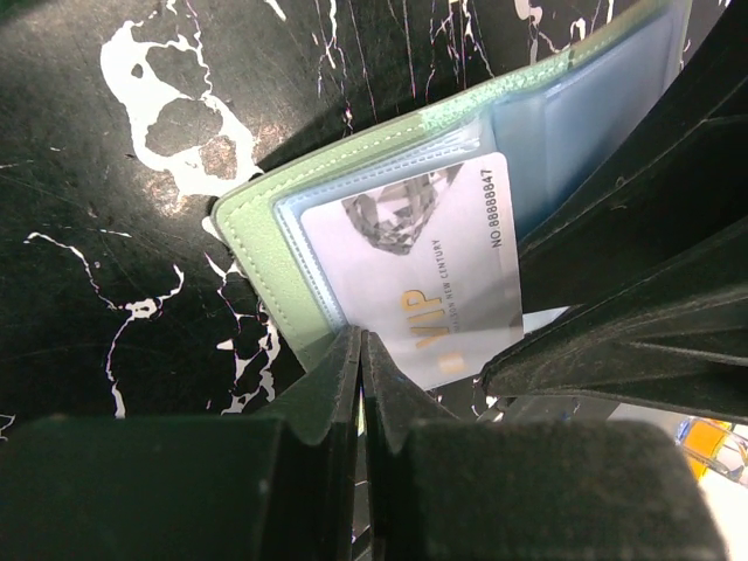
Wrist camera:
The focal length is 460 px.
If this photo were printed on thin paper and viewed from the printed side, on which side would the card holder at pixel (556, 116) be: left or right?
right
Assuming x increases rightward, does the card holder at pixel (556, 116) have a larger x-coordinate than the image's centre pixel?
yes
